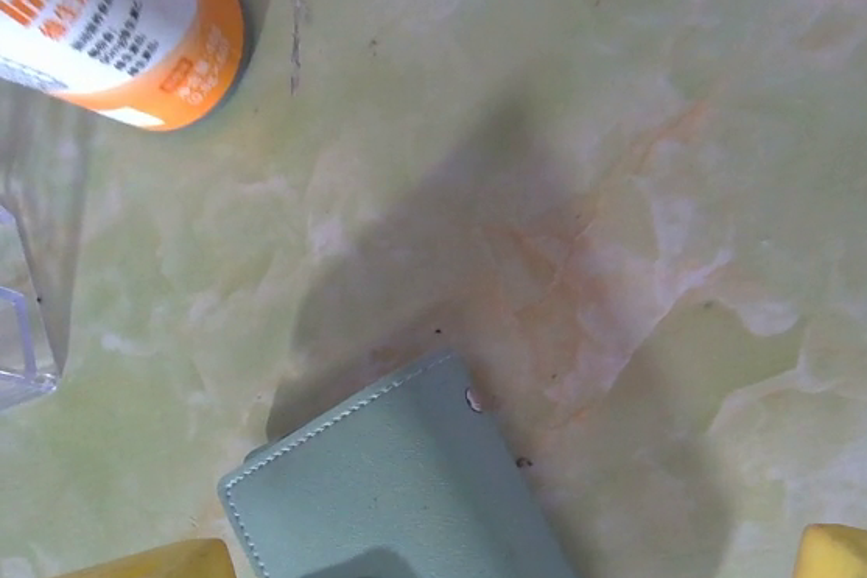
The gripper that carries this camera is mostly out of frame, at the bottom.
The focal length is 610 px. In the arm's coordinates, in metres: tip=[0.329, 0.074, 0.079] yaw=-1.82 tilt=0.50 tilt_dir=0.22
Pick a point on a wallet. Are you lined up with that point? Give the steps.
Wallet: at (413, 569)
Where the gripper would land: (575, 466)
Error right in the picture ≈ -0.036 m
Error up in the picture ≈ -0.021 m
Picture right, in the arm's axes = (cos(yaw), sin(yaw)) = (cos(-1.82), sin(-1.82)) = (-0.247, -0.969)
Picture up, in the arm's axes = (-sin(yaw), cos(yaw)) = (0.969, -0.247)
Move = error right * picture right + error up * picture up = -0.036 * (-0.247, -0.969) + (-0.021) * (0.969, -0.247) = (-0.011, 0.040) m
Goal = tip + move = (0.329, 0.074) + (-0.011, 0.040) = (0.318, 0.114) m
Distance to move = sqrt((-0.011)^2 + 0.040^2) = 0.041 m
Lined up (within 0.02 m)? 0.041 >= 0.02, so no
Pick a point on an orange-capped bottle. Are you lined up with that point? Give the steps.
Orange-capped bottle: at (129, 35)
Where the gripper would land: (575, 466)
Error right in the picture ≈ -0.094 m
Error up in the picture ≈ 0.106 m
Picture right, in the arm's axes = (cos(yaw), sin(yaw)) = (cos(-1.82), sin(-1.82)) = (-0.247, -0.969)
Picture up, in the arm's axes = (-sin(yaw), cos(yaw)) = (0.969, -0.247)
Move = error right * picture right + error up * picture up = -0.094 * (-0.247, -0.969) + 0.106 * (0.969, -0.247) = (0.126, 0.065) m
Goal = tip + move = (0.329, 0.074) + (0.126, 0.065) = (0.455, 0.139) m
Distance to move = sqrt(0.126^2 + 0.065^2) = 0.142 m
Lined up (within 0.02 m)? 0.142 >= 0.02, so no
